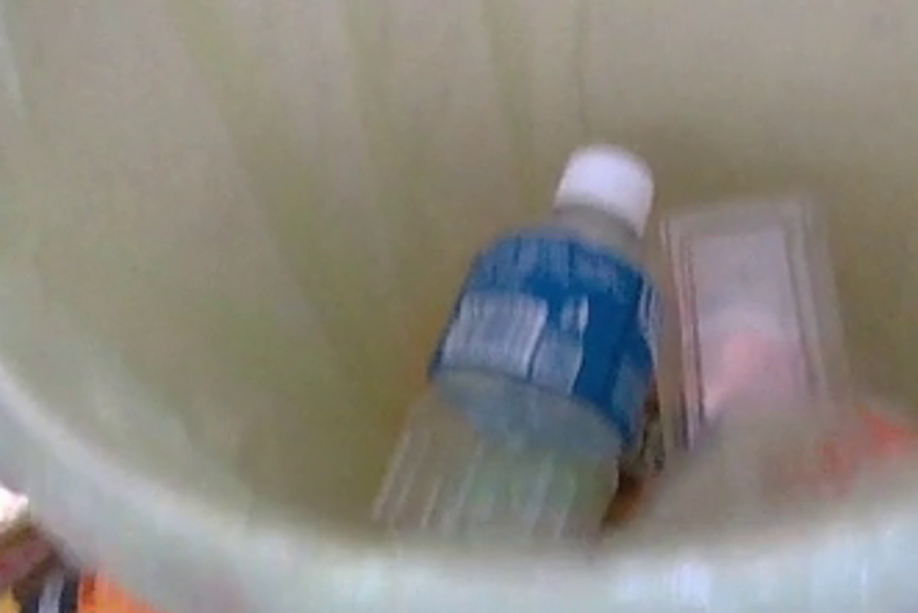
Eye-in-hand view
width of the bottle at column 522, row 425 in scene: 6 centimeters
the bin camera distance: 29 centimeters
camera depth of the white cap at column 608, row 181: 33 centimeters
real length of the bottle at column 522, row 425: 13 centimeters
